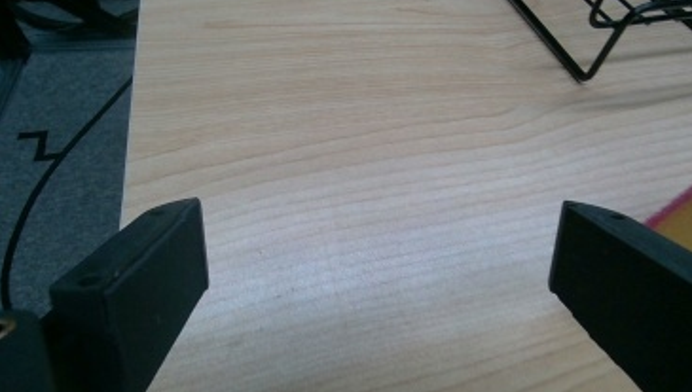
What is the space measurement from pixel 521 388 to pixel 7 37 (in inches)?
56.60

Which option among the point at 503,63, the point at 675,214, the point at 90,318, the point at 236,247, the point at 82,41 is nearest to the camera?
the point at 90,318

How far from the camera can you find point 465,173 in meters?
0.19

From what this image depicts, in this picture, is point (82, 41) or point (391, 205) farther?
point (82, 41)

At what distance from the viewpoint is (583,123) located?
0.21m

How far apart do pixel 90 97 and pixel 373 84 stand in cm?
108.3

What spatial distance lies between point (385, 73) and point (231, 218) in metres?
0.12

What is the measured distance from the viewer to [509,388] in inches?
5.32

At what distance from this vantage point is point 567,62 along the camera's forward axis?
0.761 feet

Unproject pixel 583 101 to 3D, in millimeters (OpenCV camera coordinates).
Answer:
(126, -50, 219)

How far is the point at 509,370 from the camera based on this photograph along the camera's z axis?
5.46 inches

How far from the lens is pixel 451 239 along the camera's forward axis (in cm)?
16.6

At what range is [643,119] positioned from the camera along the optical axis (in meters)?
0.21

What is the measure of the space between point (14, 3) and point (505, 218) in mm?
1469

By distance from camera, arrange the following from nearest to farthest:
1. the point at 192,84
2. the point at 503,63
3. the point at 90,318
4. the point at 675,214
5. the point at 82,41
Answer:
the point at 90,318
the point at 675,214
the point at 192,84
the point at 503,63
the point at 82,41

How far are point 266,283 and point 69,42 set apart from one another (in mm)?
1347

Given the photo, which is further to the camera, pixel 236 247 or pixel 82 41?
pixel 82 41

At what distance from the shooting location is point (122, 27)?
1.20m

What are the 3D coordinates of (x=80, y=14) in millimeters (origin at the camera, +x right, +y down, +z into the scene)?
(-755, -518, 1150)

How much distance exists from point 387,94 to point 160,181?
4.60 inches

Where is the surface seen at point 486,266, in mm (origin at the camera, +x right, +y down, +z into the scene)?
(54, 27, 160)

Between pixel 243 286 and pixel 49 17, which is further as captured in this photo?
pixel 49 17

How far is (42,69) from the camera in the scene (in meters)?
1.09
